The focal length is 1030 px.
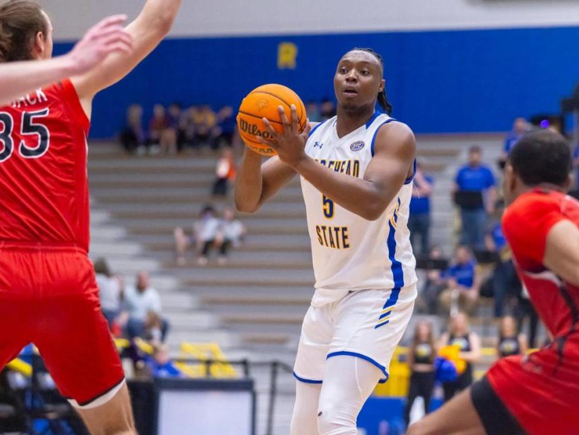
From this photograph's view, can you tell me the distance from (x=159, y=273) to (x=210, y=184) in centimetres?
238

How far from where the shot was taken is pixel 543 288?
155 inches

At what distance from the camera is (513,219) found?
3922 mm

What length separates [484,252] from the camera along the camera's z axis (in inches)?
592

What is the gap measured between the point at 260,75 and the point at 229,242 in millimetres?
4990

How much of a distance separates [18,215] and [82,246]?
0.93 ft

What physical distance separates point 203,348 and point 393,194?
11747mm

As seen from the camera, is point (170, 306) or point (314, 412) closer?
point (314, 412)

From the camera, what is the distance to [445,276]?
50.8ft

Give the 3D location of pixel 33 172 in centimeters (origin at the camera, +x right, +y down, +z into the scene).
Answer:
(-103, -18, 413)

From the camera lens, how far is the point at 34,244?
4.07 meters

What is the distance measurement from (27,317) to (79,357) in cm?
27

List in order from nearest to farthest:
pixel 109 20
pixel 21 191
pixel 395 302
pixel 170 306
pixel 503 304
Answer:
pixel 109 20 < pixel 21 191 < pixel 395 302 < pixel 503 304 < pixel 170 306

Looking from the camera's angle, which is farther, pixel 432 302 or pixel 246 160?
pixel 432 302

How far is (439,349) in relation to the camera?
1215 cm

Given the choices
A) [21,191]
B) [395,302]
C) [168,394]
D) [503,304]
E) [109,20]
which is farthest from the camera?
[503,304]

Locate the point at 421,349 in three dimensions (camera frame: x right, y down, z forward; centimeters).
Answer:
(153, 154, 1201)

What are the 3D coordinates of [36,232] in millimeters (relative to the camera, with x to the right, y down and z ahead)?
(-1002, 60, 4069)

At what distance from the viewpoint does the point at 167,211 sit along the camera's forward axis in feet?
66.3

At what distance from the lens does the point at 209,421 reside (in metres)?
9.83

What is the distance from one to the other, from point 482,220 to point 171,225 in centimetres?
654

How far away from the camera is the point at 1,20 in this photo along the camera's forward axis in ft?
13.8

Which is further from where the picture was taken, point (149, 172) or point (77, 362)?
point (149, 172)
